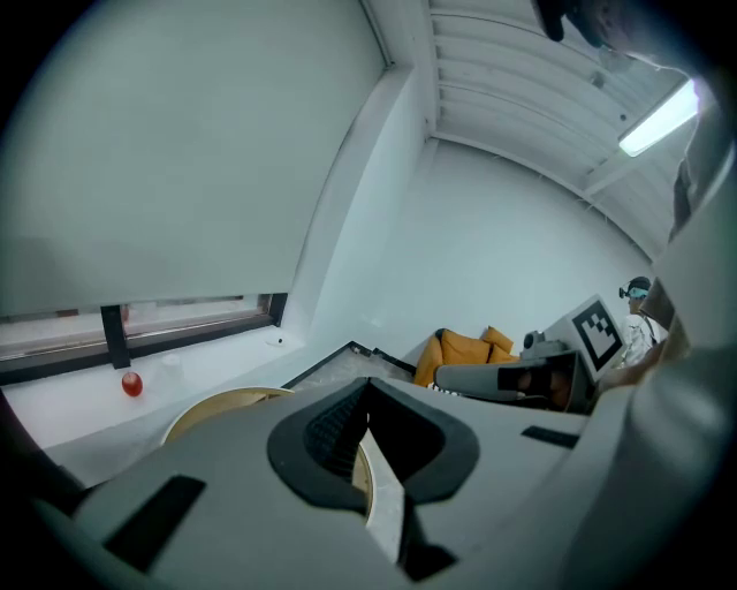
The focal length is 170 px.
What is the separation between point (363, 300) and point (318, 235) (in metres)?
0.91

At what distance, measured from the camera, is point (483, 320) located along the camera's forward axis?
1659 mm

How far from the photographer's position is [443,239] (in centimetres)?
171.4

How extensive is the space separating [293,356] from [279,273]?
1.634ft

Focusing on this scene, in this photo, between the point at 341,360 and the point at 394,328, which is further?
the point at 394,328

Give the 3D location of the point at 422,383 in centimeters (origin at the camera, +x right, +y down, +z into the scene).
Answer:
(40.9, 67.1, 124.6)

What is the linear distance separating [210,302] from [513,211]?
2830 mm

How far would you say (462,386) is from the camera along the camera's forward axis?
0.440 feet

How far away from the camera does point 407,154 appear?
51.53 inches

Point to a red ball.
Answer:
(131,384)

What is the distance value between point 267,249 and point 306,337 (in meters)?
0.58

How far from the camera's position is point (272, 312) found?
1.11 metres

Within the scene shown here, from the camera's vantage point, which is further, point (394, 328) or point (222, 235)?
point (394, 328)

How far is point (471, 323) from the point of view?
1695mm

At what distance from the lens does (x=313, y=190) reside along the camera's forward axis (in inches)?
34.11

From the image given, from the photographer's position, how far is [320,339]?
1251 mm

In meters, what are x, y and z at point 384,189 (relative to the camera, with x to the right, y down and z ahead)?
(0.111, -0.813, 1.196)

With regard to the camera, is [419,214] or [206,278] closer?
[206,278]
